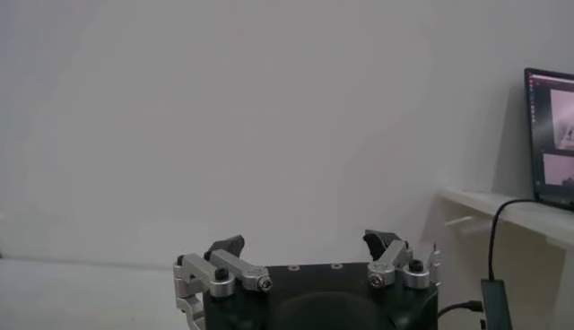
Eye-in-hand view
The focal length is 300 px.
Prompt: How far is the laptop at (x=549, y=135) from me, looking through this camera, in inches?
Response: Around 21.0 inches.

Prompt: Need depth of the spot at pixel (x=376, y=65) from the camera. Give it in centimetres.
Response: Around 53.4 centimetres.

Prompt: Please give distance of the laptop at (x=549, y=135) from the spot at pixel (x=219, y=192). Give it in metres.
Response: Around 0.607 metres.

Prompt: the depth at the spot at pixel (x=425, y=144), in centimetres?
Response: Around 55.9 centimetres.

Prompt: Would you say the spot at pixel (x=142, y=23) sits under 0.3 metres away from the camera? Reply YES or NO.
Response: NO.

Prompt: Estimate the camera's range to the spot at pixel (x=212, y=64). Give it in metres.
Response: Around 0.511 metres.

